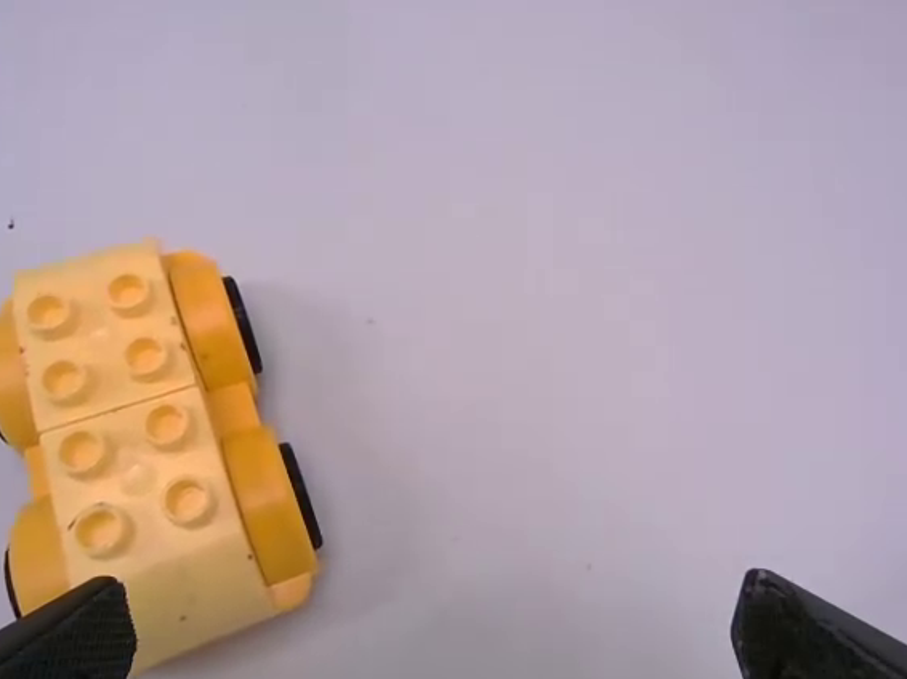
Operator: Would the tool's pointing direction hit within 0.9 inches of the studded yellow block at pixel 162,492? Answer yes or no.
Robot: No
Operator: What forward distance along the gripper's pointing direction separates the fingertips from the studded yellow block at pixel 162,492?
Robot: 28 millimetres
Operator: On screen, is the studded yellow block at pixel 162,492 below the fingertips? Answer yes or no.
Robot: No
